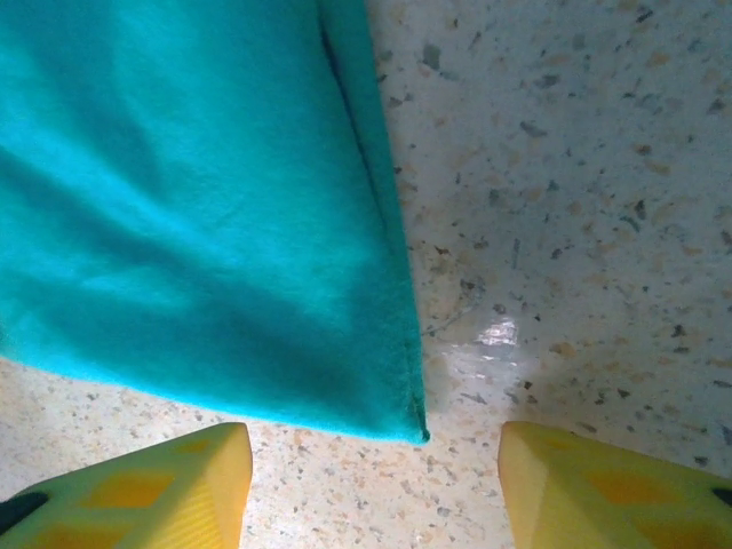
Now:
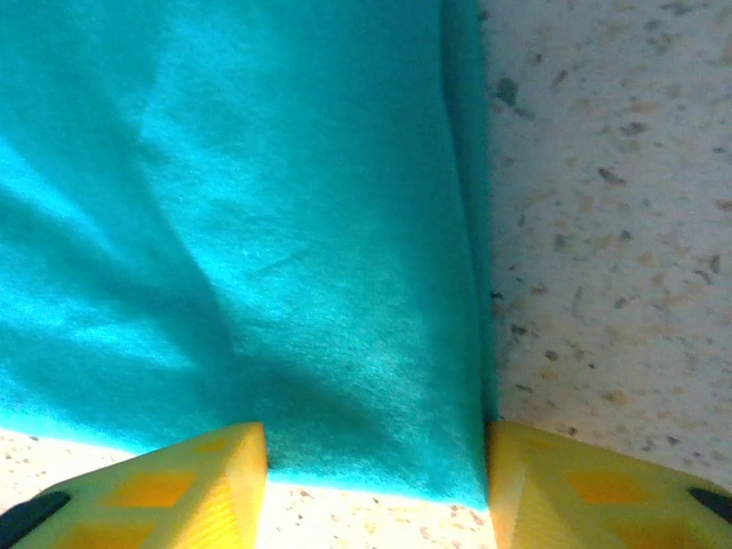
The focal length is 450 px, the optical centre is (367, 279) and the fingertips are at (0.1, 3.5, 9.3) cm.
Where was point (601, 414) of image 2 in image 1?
[551, 367]
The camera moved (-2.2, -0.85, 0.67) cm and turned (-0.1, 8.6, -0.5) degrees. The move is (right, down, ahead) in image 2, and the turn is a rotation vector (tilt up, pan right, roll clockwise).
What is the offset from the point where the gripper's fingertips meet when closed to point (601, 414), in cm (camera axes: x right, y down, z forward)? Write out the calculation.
In image 1: (551, 367)
Lens distortion: small
With the camera's turn undone = (551, 367) rotated by (0.1, -8.6, 0.5) degrees = (475, 363)
Parallax in x = 475 - 601 = -126 px
Pixels from centre = 475 - 367 = 108 px
Depth = (focal length × move right - pixels from centre × move ahead) / parallax = (450 × (-2.2) - 108 × 0.67) / (-126) = (-990 - 72.36) / (-126) = -1062.36 / (-126) = 8.4 cm
Right of the camera = (x - centre x) × depth / focal length = (601 - 367) × 8.4 / 450 = 4.4 cm
Down from the camera = (y - centre y) × depth / focal length = (414 - 279) × 8.4 / 450 = 2.5 cm
Offset = (right, down, depth) - fingertips = (4.4, 2.5, 8.4) - (0.1, 3.5, 9.3) = (4.3, -1.0, -0.9) cm
Between the fingers? maybe
